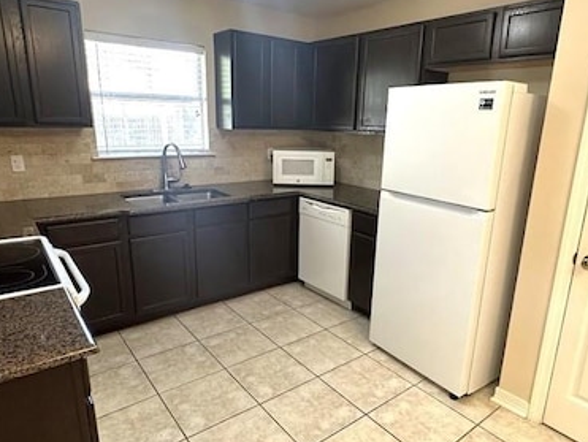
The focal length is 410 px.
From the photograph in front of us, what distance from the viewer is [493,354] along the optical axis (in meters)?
2.31

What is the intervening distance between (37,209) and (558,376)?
321cm

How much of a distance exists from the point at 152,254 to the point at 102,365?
2.64 ft

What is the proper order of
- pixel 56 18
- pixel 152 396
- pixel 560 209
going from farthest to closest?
1. pixel 56 18
2. pixel 152 396
3. pixel 560 209

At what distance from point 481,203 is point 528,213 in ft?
0.90

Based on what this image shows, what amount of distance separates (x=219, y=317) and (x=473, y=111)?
7.66 ft

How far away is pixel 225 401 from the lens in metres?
2.27

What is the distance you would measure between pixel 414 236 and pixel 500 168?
627mm

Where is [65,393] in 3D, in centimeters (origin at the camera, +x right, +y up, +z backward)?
(-62, -48, -115)

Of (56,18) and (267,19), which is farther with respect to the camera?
(267,19)

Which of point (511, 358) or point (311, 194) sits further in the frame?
point (311, 194)

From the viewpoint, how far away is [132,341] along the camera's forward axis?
2.91 meters

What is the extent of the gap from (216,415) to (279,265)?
1.69 meters

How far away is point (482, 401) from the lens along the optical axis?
2.26 meters

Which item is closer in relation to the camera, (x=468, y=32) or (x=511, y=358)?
(x=511, y=358)

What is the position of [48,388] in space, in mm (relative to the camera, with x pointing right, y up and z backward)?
(-650, -451, -1120)

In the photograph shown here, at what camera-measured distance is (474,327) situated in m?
2.16

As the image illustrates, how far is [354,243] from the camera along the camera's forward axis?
3167mm

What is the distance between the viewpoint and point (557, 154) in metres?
1.87

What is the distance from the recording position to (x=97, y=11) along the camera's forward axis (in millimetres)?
3152

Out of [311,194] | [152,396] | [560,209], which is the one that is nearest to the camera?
[560,209]

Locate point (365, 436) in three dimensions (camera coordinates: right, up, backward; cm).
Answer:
(37, -109, -201)

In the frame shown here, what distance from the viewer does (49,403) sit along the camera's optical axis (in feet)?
3.71
